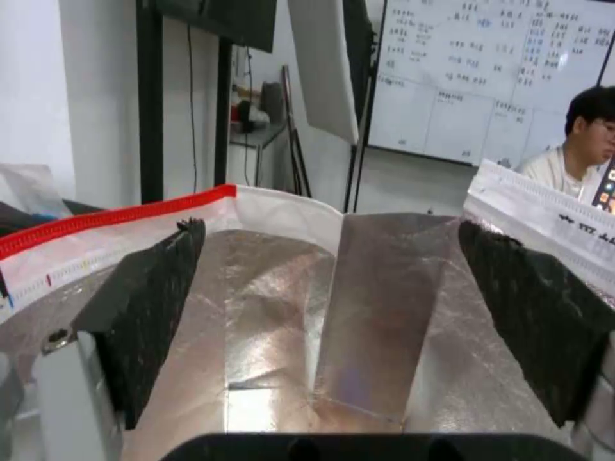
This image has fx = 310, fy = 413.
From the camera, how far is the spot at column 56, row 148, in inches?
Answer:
25.5
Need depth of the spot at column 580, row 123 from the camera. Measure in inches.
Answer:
58.5
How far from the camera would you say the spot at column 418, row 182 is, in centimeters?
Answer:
272.6
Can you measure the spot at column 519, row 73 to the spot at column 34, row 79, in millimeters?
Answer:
2831
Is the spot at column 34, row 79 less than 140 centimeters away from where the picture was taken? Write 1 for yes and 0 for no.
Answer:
1
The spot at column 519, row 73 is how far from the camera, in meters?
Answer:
2.331
